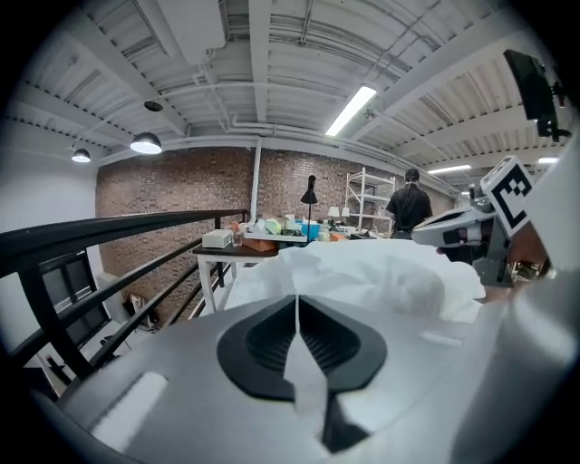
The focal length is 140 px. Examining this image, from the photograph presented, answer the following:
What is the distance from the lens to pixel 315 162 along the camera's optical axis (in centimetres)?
296.5

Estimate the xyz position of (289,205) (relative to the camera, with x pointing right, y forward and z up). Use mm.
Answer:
(-92, 2980, 520)

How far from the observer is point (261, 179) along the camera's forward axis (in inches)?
111.34

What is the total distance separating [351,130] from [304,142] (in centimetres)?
106.4

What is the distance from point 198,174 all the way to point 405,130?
4.655 m

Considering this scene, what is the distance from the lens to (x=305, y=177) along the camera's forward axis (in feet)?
9.739

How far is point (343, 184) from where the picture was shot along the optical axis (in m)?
3.128

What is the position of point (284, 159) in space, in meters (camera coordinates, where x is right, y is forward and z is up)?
(-0.214, 2.850, 1.531)

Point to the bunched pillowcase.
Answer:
(381, 276)

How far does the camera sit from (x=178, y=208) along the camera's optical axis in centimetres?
258.4

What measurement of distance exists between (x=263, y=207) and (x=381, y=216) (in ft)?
8.695

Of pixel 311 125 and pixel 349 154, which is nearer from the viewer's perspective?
pixel 311 125

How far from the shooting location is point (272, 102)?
1.937 m

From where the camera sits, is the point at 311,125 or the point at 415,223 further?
the point at 311,125

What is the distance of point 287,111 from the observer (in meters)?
2.188

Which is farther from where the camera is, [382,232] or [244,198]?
[382,232]

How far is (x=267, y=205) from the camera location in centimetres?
290.9

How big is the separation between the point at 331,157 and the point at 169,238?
4.316 metres
